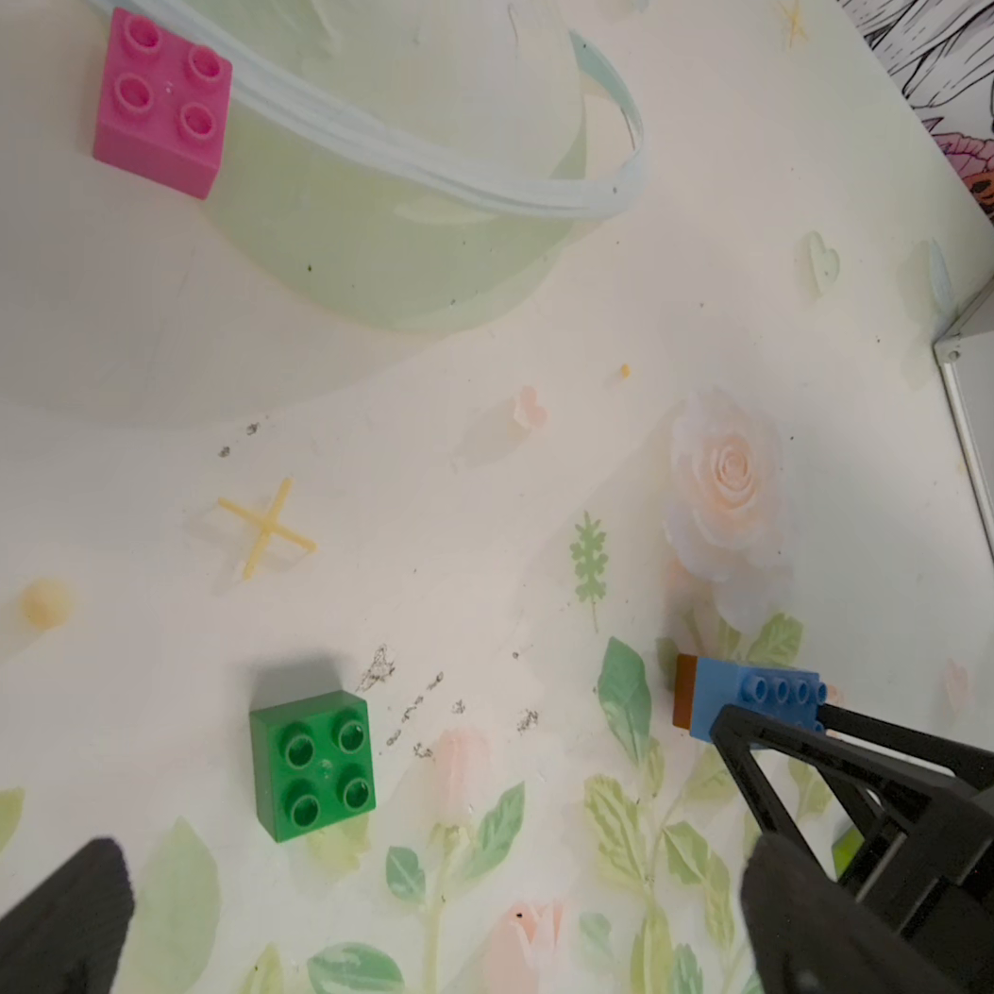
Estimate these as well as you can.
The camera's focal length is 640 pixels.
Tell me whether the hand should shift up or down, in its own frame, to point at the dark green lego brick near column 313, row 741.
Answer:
down
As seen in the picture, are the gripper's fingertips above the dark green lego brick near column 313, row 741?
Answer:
no
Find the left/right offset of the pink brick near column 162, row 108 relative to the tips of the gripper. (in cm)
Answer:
left by 7.6 cm
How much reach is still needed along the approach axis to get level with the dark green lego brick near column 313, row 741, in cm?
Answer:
about 7.4 cm
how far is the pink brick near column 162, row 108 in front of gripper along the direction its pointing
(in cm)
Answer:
about 14.1 cm
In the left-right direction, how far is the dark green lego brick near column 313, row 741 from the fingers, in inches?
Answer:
left by 1.5 in
